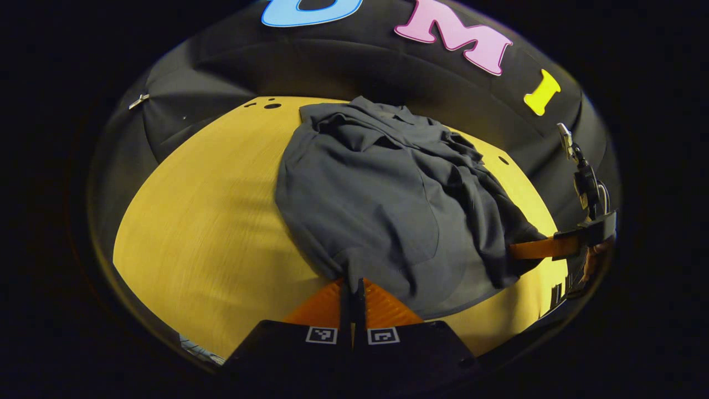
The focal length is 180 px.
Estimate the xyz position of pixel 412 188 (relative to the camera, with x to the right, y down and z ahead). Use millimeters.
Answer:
(81, -22, 236)

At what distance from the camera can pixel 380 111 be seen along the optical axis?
0.481 meters

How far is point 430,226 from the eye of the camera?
200 mm

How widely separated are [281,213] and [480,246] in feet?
0.859

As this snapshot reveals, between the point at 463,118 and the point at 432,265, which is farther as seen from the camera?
the point at 463,118

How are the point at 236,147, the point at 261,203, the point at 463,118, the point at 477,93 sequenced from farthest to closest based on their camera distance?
the point at 463,118 → the point at 477,93 → the point at 236,147 → the point at 261,203

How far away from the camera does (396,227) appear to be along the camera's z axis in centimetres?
19.0

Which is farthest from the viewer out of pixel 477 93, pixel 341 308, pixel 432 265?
pixel 477 93

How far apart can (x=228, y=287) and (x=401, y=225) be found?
20.4cm

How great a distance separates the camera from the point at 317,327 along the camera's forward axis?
0.067 metres

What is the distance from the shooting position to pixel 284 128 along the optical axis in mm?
340

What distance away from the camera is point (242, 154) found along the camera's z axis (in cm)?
26.4

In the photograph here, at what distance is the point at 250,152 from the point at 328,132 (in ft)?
0.499

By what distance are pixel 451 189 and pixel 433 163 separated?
5.3 cm

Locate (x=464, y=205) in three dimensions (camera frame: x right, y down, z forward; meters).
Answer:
(0.168, 0.005, 0.231)

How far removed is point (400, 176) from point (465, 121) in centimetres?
53.4

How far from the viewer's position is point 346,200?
0.216 m

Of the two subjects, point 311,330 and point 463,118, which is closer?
point 311,330

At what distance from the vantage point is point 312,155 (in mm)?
265

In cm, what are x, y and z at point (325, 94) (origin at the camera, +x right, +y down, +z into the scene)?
(-9.6, -42.8, 50.5)

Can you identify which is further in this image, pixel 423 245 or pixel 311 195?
pixel 311 195

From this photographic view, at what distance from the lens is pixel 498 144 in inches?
21.73

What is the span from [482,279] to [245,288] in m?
0.272
